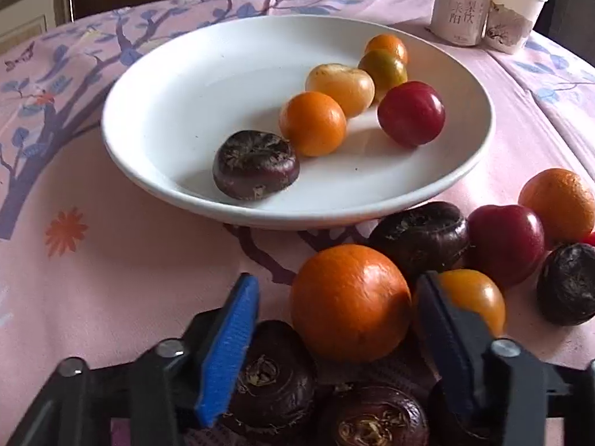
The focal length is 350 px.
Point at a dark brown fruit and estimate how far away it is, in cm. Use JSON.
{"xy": [255, 171], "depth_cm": 15.7}
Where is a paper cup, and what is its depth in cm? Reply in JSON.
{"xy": [513, 14], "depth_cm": 33.3}
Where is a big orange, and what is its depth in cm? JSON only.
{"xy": [350, 303], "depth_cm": 10.7}
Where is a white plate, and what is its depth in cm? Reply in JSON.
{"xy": [158, 114], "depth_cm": 21.7}
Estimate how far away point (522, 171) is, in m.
0.221
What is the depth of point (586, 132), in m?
0.264
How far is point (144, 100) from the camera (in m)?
0.215
